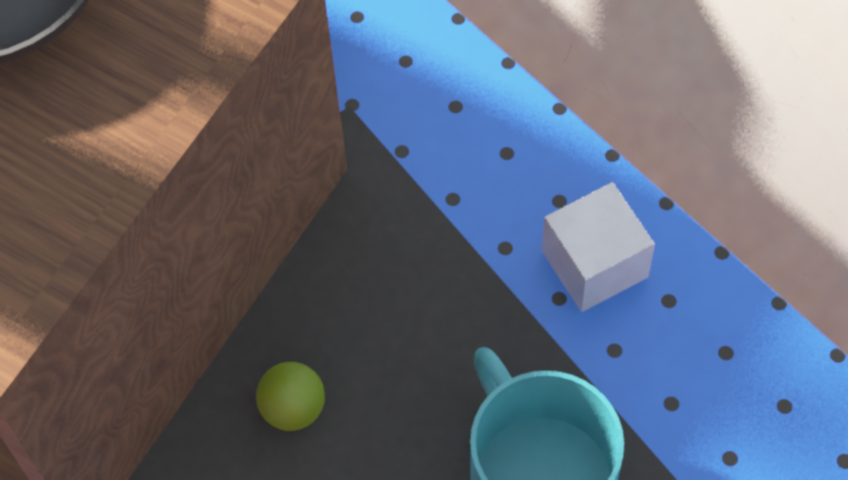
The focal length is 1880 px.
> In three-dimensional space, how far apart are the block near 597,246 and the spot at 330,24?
Close to 27.2 cm.
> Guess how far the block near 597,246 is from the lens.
Maybe 118.5 cm.
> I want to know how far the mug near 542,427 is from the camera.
Somewhere near 118.2 cm.
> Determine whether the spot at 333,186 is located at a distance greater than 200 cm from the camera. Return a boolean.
False
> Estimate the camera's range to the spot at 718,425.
It's roughly 118.5 cm from the lens.
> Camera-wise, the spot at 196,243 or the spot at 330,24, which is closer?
Closer: the spot at 196,243
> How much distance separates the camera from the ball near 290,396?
115.6 cm or so.
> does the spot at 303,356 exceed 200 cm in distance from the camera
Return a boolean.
False
